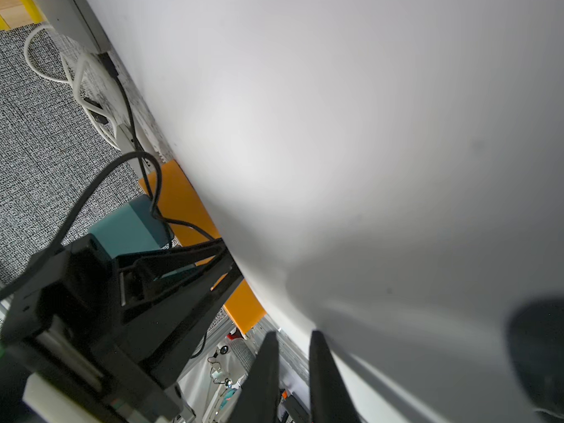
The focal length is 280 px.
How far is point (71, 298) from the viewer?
0.457ft

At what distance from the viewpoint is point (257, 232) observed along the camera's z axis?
93 mm

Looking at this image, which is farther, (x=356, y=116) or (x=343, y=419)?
(x=343, y=419)

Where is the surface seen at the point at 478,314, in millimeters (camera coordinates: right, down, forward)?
(24, 11, 33)

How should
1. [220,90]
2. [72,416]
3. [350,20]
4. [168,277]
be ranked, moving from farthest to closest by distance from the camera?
1. [168,277]
2. [72,416]
3. [220,90]
4. [350,20]

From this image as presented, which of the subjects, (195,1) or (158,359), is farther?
(158,359)

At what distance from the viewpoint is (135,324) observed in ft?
0.46

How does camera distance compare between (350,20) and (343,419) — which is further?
(343,419)

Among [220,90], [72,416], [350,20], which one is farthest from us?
[72,416]

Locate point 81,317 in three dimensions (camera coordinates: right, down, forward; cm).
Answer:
(-9.6, 4.7, 14.3)

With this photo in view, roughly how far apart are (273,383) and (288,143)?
6.1 centimetres

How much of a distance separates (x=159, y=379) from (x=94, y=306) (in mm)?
48

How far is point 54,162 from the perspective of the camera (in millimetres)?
701

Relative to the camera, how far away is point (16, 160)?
2.196ft

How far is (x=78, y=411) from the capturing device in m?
0.14

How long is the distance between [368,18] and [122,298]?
0.558 feet

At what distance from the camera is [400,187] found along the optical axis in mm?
32

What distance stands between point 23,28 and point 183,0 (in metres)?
0.91

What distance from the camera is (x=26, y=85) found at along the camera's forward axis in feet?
2.17

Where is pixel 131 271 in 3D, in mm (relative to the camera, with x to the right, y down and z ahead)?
(-89, 32, 174)

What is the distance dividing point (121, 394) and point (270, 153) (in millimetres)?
150

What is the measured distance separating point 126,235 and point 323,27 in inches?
8.97

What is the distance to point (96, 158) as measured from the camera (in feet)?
2.43
